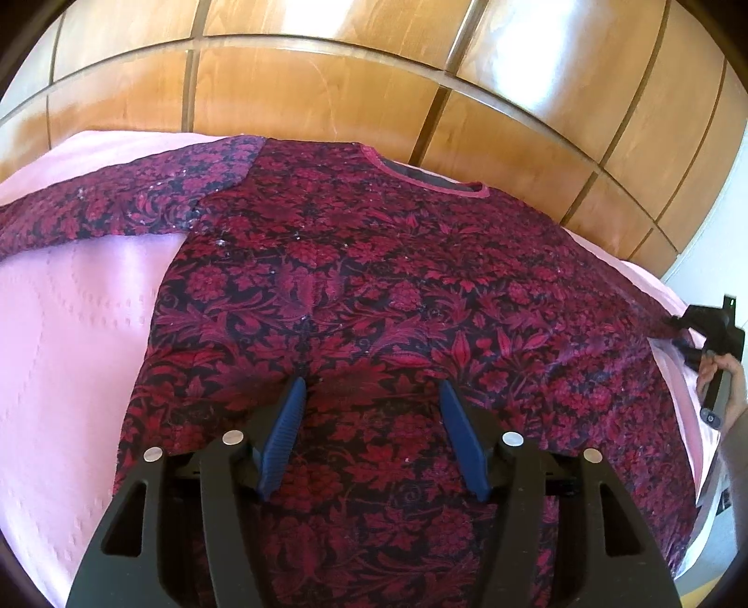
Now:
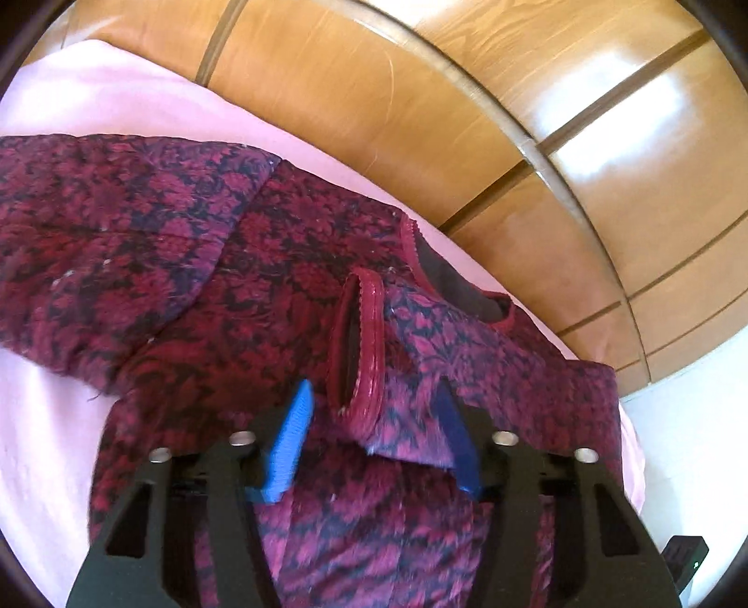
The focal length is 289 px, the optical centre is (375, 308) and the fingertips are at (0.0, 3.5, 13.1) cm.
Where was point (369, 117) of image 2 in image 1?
[318, 107]
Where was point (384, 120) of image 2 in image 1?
[329, 104]
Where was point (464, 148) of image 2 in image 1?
[395, 98]
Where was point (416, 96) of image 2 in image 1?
[342, 79]
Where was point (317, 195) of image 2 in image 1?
[298, 149]
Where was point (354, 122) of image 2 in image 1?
[309, 115]
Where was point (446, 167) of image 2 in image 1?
[389, 117]
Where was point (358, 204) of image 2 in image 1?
[328, 145]
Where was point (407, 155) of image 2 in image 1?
[357, 121]
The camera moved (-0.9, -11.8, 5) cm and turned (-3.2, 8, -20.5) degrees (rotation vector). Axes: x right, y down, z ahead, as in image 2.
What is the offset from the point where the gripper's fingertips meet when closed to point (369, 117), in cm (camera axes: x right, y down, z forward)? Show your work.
Match in image 1: (318, 107)
Lens distortion: too large to triangulate
Estimated depth: about 25.3 cm
Right of the camera: about -0.6 cm
Down from the camera: about -19.9 cm
Offset = (right, down, depth) - fingertips = (-0.6, -19.9, 25.3) - (0.0, 3.5, 13.1) = (-0.6, -23.4, 12.2) cm
Between the fingers? no
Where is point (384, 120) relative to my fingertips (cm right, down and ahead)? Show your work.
Match in image 1: (329, 104)
Lens distortion: too large to triangulate
Estimated depth: about 25.4 cm
Right of the camera: about 1.0 cm
Down from the camera: about -19.6 cm
Offset = (right, down, depth) - fingertips = (1.0, -19.6, 25.4) - (0.0, 3.5, 13.1) = (1.0, -23.1, 12.3) cm
Between the fingers? no
